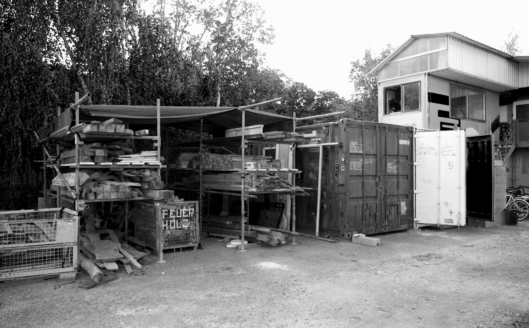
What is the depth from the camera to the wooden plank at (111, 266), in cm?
692.2
